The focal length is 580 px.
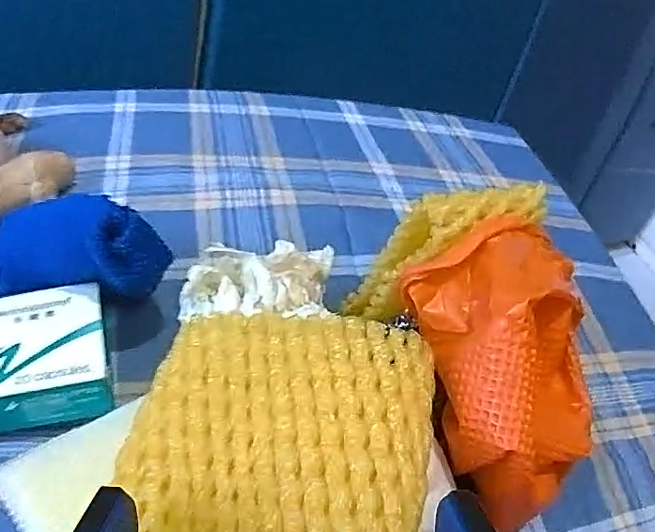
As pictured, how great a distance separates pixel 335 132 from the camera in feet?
1.24

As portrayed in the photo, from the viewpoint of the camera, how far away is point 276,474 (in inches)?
5.04

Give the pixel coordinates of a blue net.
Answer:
(85, 246)

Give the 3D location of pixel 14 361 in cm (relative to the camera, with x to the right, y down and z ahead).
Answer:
(-10.5, 3.0, 17.2)

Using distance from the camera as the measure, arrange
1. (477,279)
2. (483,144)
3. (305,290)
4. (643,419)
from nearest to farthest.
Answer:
(477,279)
(305,290)
(643,419)
(483,144)

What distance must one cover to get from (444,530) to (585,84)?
0.96 metres

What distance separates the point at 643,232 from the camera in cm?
143.2

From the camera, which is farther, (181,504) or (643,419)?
(643,419)

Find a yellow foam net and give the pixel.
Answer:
(282, 458)

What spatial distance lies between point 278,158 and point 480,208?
0.17 meters

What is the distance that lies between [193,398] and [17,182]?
0.17 m

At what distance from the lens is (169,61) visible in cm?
55.8

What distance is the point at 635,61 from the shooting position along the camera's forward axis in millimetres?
908

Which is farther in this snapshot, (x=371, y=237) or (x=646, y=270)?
(x=646, y=270)

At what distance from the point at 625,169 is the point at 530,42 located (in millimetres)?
539

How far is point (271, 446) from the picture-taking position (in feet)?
0.44

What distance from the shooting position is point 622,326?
29.8 centimetres

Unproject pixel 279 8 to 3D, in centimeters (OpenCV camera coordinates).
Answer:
(-4.7, -27.5, 57.3)

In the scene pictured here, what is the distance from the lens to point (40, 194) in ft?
0.84
